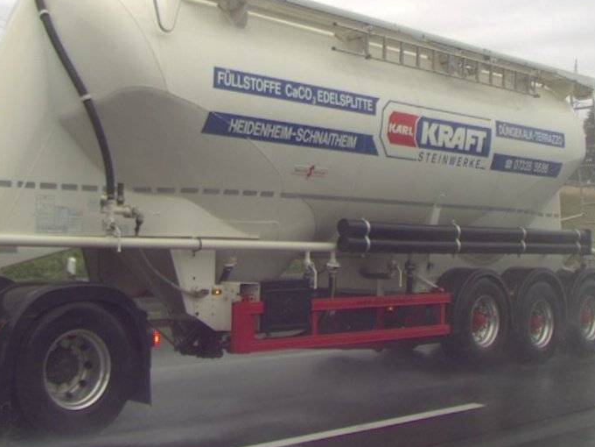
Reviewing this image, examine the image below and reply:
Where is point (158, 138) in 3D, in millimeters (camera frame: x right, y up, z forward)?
(-1237, 721, 7672)

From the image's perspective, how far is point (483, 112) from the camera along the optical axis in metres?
10.3

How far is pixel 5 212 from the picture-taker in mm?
7028

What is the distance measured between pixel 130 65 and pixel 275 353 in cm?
378

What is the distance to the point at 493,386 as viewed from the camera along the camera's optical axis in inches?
352

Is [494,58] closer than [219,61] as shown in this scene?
No

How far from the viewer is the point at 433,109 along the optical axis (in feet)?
31.7

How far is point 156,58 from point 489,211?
202 inches

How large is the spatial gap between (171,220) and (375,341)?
3.52 meters

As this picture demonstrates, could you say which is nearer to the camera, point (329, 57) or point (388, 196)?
point (329, 57)

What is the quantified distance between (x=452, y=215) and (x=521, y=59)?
7.46ft

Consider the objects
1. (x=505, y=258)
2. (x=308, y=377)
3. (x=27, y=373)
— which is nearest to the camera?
(x=27, y=373)

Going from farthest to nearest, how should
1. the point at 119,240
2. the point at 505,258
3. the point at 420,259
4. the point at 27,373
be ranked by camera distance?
the point at 505,258 → the point at 420,259 → the point at 119,240 → the point at 27,373

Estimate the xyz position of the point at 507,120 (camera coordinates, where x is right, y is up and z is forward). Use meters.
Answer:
(2.50, 1.19, 10.68)

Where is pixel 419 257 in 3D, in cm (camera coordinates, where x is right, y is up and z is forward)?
(146, -39, 1058)

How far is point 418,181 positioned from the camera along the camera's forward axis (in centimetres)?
963

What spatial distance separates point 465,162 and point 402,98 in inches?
48.8

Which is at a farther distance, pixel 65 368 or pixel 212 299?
pixel 212 299

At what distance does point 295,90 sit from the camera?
319 inches

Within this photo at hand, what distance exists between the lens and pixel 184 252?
8.36 metres

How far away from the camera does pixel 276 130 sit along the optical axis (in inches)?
317

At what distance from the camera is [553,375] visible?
9538 mm

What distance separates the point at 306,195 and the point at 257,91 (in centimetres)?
122
